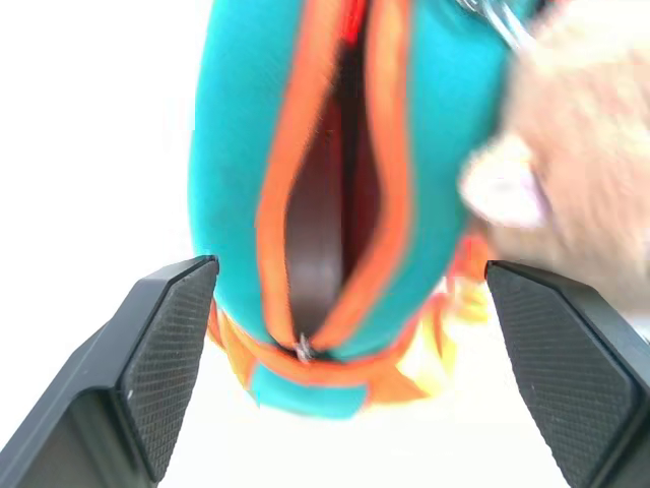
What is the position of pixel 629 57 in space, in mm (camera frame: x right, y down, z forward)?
(59, -37, 76)

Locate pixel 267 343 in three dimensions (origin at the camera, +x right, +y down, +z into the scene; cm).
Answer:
(-2.0, 3.4, 14.2)

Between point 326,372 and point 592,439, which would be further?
point 326,372

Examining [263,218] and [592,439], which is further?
[263,218]

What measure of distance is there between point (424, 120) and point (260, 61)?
0.04 meters

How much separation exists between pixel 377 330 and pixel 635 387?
0.260 feet

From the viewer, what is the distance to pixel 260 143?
102mm

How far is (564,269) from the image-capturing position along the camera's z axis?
85 millimetres

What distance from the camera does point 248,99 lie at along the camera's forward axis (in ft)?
0.32

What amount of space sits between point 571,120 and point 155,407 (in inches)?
3.77

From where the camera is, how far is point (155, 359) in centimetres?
6.8

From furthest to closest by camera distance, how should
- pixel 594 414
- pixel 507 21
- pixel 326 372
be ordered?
pixel 326 372 > pixel 507 21 > pixel 594 414

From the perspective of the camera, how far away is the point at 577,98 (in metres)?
0.08

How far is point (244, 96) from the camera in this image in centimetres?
9.6

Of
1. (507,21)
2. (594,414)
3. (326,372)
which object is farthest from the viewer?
(326,372)

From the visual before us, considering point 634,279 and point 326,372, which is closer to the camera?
point 634,279

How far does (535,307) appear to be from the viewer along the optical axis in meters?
0.08

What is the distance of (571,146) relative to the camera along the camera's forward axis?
0.08 meters

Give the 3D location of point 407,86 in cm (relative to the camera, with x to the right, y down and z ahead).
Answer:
(1.9, -3.7, 9.2)

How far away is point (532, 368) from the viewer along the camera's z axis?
0.08 m

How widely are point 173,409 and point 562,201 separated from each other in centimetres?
8.7

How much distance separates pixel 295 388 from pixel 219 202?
8.7 cm
